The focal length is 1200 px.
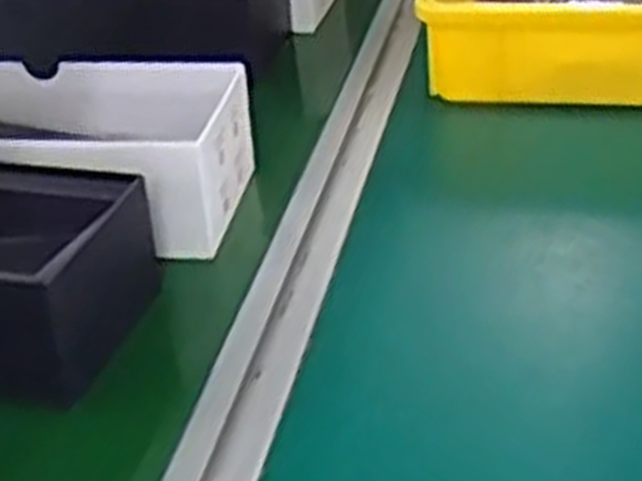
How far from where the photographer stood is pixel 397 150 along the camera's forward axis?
77.4cm

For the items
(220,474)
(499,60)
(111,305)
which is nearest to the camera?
(220,474)

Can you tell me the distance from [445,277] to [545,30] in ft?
0.728

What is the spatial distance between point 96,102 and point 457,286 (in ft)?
0.907

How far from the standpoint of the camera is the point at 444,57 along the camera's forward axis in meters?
0.820

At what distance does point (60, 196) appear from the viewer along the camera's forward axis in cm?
64.7

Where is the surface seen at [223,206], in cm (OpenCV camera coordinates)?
(-5.7, -2.0, 70.8)

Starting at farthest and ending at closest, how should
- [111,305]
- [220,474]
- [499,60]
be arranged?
[499,60], [111,305], [220,474]

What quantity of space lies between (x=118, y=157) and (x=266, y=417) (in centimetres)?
18.4

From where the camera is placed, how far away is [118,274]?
0.625 meters

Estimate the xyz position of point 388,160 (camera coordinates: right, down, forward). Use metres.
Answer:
(0.044, -0.051, 0.766)

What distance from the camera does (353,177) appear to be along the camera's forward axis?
0.751m

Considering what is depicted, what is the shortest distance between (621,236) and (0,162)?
1.159 ft

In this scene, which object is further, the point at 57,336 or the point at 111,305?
the point at 111,305

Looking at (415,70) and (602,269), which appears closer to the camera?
(602,269)

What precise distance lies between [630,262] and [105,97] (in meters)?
0.346

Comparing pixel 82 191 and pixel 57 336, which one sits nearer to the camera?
pixel 57 336

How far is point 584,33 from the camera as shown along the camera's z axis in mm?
787

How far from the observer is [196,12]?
3.000 ft

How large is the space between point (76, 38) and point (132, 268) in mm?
357

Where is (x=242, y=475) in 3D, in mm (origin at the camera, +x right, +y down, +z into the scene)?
(-34, 104, 528)

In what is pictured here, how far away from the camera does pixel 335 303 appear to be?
0.632 meters

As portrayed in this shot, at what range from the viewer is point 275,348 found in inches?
23.94
